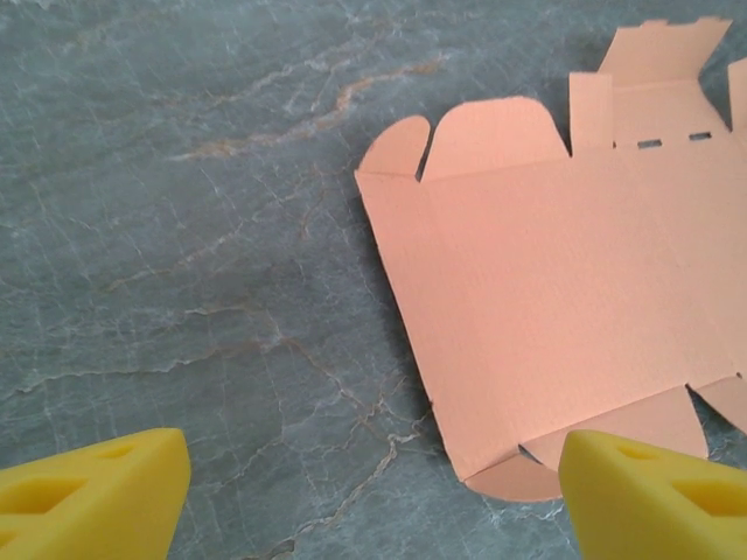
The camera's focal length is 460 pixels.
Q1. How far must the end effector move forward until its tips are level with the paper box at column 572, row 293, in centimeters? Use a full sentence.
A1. Along the gripper's pointing direction, the paper box at column 572, row 293 lies ahead of the fingertips by 14.8 centimeters.

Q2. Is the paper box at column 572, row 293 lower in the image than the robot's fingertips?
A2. No.

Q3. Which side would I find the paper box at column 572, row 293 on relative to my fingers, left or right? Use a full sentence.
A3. Compared with the jaws, the paper box at column 572, row 293 is off to the right.

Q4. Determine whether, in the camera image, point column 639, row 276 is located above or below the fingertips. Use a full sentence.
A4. Point column 639, row 276 appears above the fingertips in the camera image.

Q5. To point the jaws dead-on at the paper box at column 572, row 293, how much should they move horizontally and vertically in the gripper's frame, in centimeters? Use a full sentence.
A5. Aligning the claw with the paper box at column 572, row 293 in the gripper's frame takes 10.5 centimeters right and 3.9 centimeters down.

